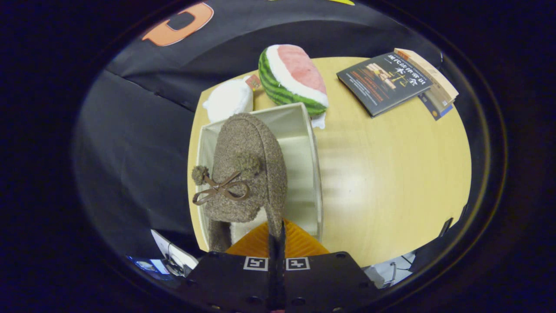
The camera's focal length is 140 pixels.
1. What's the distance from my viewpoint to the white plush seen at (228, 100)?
Approximately 303 millimetres.
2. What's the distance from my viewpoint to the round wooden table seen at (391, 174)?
Approximately 250 millimetres.
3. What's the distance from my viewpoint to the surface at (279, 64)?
Approximately 240 millimetres.
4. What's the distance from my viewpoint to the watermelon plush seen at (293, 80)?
Approximately 242 millimetres.
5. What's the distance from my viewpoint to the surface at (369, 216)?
Approximately 243 millimetres.
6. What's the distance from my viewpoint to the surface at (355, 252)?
Approximately 223 millimetres.
